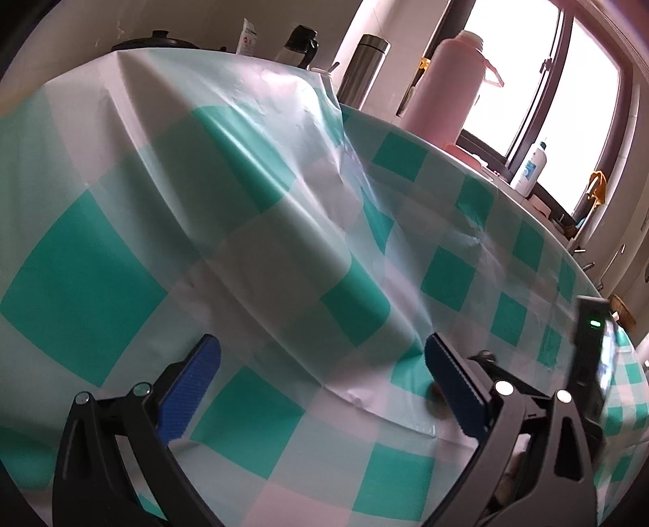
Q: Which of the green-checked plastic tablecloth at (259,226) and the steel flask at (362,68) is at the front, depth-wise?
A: green-checked plastic tablecloth
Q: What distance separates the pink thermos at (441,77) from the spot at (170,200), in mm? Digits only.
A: 546
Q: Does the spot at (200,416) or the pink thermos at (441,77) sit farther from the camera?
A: pink thermos at (441,77)
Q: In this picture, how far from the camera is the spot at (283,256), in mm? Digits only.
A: 120
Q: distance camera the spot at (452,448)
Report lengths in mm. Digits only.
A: 148
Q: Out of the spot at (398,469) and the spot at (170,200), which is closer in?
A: spot at (170,200)
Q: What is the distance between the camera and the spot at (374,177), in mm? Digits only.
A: 276
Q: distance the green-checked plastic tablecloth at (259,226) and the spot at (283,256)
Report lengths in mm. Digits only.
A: 19
